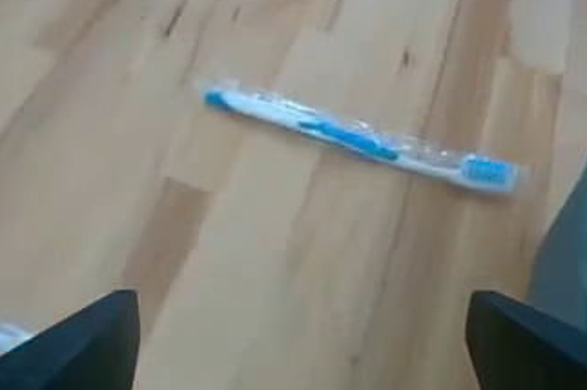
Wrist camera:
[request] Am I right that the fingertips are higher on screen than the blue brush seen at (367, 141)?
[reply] No
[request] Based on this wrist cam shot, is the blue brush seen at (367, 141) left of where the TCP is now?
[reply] No
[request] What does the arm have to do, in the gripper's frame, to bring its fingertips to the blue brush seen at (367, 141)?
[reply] Right by 5.2 cm, down by 2.9 cm, forward by 24.4 cm
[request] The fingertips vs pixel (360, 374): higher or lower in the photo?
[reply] Higher
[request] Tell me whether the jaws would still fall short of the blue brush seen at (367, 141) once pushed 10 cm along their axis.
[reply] Yes
